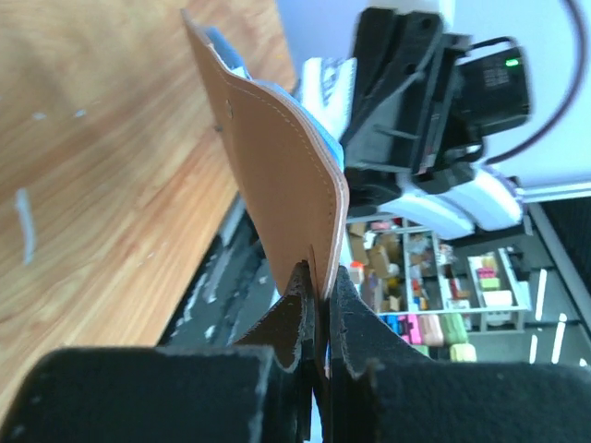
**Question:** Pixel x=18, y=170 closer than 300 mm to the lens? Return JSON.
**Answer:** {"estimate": true}

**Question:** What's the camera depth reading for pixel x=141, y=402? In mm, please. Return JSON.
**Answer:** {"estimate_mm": 32}

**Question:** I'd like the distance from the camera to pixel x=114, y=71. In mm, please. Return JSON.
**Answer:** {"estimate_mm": 255}

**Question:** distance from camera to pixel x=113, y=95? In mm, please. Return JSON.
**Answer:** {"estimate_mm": 252}

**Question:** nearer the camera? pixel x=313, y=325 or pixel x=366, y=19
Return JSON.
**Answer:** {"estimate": "pixel x=313, y=325"}

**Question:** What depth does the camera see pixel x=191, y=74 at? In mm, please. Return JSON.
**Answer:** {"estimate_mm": 344}

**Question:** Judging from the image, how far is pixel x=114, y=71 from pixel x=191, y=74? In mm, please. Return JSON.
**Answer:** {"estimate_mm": 97}

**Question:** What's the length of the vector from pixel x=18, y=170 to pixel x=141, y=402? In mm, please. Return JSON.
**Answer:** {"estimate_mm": 196}

